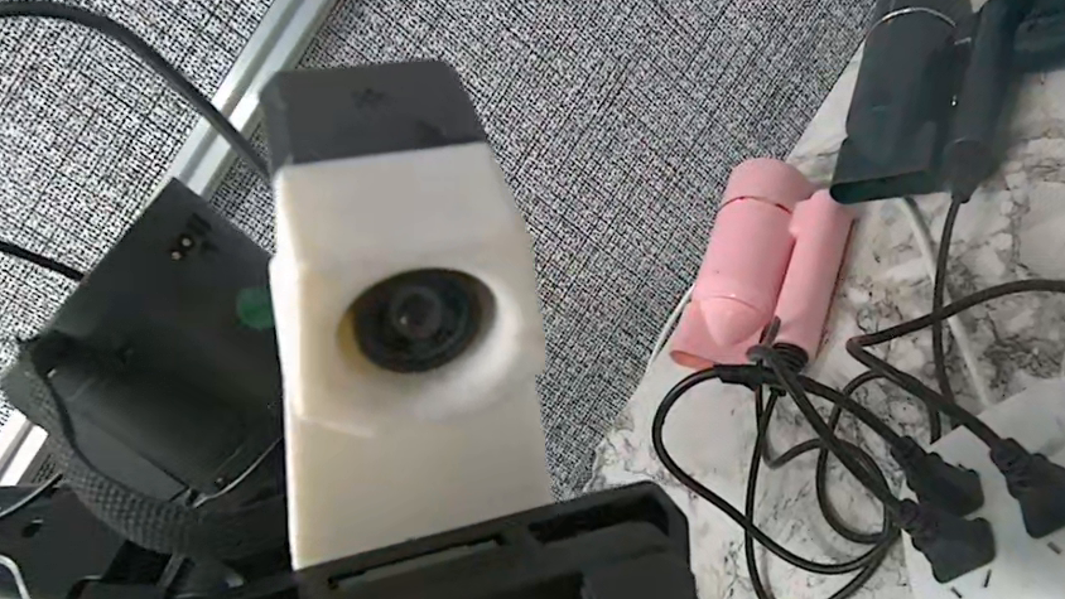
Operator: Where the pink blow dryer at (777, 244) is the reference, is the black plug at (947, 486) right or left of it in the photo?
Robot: Right.
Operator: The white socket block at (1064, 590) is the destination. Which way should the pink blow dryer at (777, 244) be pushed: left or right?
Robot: Right.
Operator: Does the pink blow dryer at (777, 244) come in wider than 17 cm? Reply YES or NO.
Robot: NO.
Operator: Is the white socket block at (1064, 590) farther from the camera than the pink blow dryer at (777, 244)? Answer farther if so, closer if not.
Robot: Closer.
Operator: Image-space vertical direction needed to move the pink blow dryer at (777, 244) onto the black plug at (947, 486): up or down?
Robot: Down.
